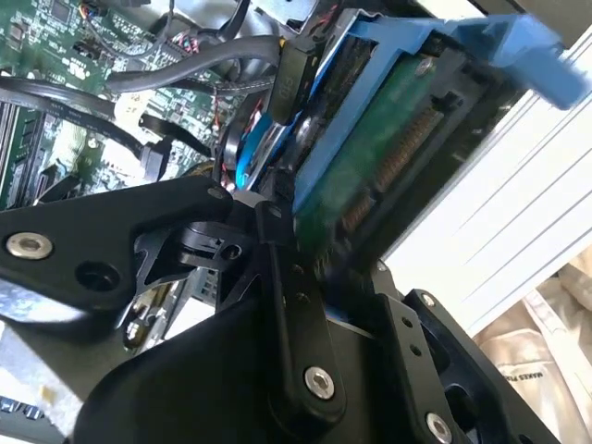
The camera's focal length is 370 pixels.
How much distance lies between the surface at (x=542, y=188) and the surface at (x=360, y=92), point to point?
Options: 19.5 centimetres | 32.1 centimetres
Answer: 32.1 centimetres
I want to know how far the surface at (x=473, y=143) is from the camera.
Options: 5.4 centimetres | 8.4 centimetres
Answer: 8.4 centimetres
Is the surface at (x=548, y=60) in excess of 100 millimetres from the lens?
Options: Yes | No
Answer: No
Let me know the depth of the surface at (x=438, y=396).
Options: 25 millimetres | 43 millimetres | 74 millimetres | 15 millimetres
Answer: 74 millimetres
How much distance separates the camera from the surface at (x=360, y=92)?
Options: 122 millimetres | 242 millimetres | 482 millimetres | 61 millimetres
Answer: 122 millimetres
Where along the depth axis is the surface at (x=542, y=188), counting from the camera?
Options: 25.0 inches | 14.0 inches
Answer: 14.0 inches
